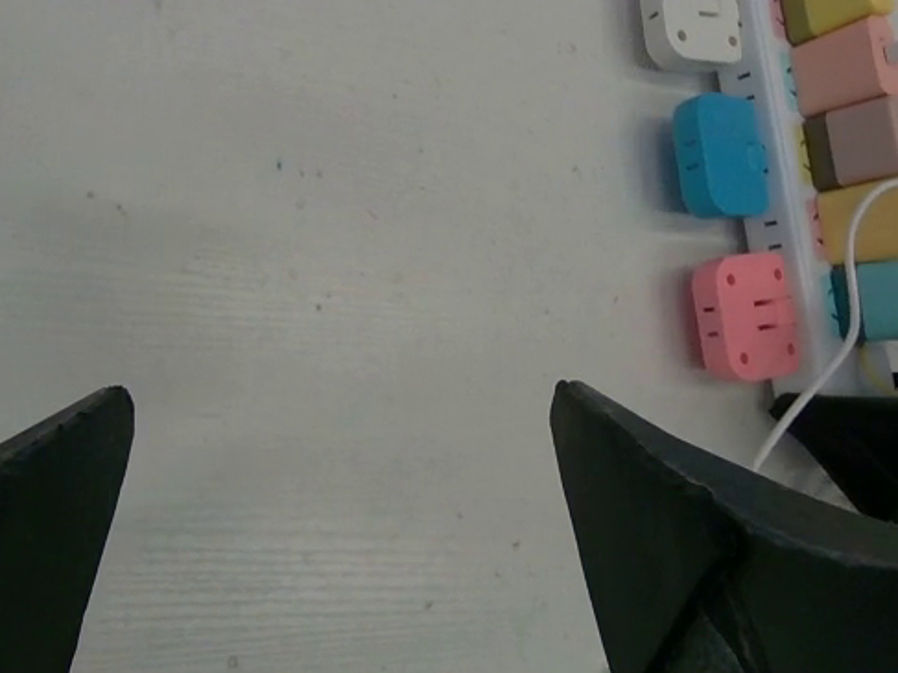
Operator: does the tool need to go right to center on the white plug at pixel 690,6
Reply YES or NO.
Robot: YES
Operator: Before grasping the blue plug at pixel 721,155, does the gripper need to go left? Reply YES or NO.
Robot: NO
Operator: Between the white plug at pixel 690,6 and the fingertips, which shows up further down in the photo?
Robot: the fingertips
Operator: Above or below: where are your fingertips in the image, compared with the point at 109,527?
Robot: above
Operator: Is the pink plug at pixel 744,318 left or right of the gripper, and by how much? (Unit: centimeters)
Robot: right: 19.9 cm
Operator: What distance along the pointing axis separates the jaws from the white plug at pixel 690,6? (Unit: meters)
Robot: ~0.293 m
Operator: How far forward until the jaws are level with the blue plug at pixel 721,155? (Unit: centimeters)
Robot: ~21.5 cm
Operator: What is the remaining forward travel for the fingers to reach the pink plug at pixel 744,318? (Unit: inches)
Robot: ~5.9 in
